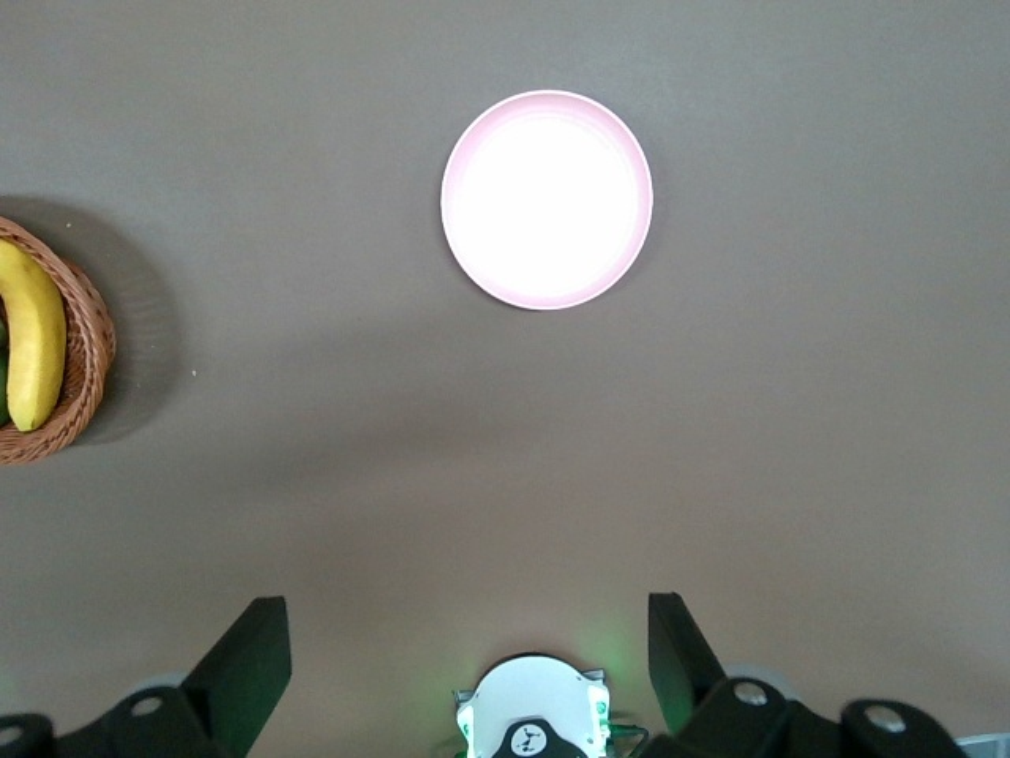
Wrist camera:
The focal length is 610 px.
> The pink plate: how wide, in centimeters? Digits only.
19.7
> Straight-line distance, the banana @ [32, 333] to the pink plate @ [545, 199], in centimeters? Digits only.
49.1
